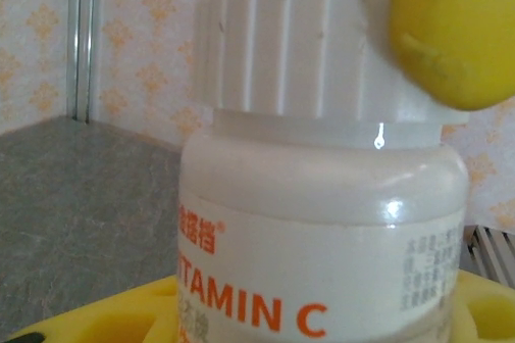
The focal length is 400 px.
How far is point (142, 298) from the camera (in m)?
0.073
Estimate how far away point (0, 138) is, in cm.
58.2
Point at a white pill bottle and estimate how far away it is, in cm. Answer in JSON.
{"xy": [323, 189], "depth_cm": 4.9}
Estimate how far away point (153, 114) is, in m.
0.720
